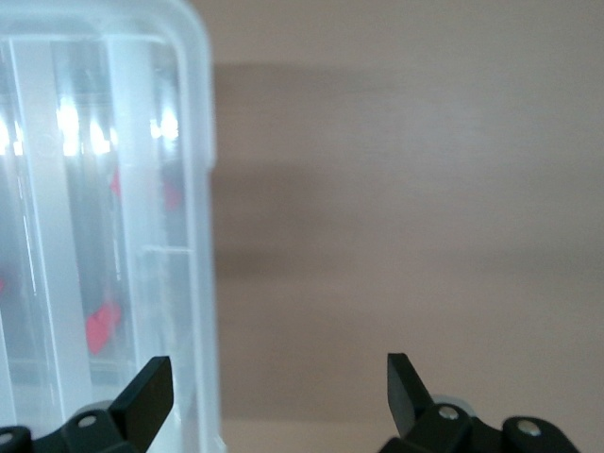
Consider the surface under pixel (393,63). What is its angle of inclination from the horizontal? ~0 deg.
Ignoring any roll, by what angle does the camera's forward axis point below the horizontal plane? ~79 deg.
